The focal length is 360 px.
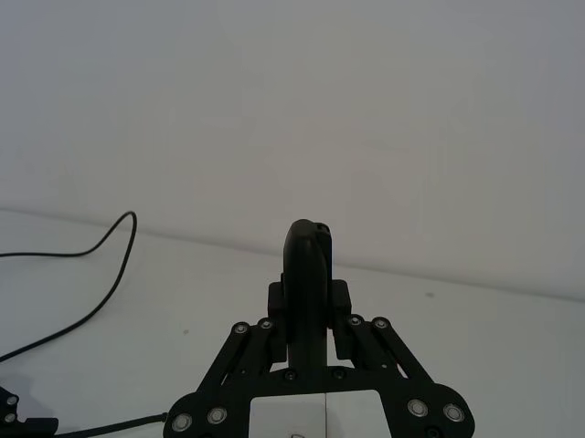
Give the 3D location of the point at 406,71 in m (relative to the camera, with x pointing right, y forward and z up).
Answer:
(0.130, 0.415, 0.172)

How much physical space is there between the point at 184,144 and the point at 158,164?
0.062 meters

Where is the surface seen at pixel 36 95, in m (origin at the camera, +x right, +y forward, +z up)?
(-0.393, 0.541, 0.189)

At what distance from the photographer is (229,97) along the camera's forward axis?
47.4cm

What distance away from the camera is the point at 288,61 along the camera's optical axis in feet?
1.439

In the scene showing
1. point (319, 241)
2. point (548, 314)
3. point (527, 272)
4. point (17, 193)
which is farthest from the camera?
point (17, 193)

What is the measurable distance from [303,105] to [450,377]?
342mm

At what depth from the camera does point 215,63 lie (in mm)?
459

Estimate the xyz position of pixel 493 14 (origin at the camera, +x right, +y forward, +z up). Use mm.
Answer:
(209, 374, 216)

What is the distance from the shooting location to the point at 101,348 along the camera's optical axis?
1.109ft

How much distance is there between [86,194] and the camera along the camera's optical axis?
613 millimetres

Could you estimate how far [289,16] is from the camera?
416 mm

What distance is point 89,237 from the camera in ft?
1.826

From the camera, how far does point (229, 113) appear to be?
19.05 inches

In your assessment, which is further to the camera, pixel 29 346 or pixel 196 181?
pixel 196 181

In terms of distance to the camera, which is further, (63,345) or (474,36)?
(474,36)

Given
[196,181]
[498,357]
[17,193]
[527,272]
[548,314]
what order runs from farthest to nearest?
[17,193] > [196,181] > [527,272] > [548,314] > [498,357]

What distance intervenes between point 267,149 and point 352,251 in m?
0.191

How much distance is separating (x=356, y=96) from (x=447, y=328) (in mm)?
284

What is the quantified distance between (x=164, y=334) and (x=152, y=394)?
0.070 meters

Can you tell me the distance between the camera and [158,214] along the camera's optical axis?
594 mm

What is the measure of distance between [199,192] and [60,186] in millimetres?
268

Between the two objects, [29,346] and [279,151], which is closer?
[29,346]
